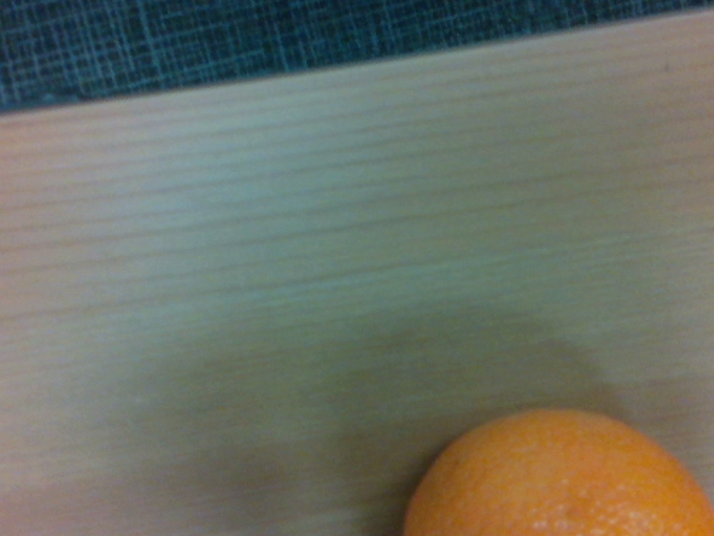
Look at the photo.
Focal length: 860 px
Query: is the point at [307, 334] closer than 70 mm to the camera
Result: Nope.
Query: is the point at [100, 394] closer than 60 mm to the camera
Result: Nope.
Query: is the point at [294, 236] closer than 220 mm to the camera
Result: Yep.
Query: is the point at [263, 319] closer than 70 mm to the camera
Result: Nope.
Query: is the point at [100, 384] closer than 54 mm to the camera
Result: Nope.
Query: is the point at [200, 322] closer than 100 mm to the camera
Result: Nope.
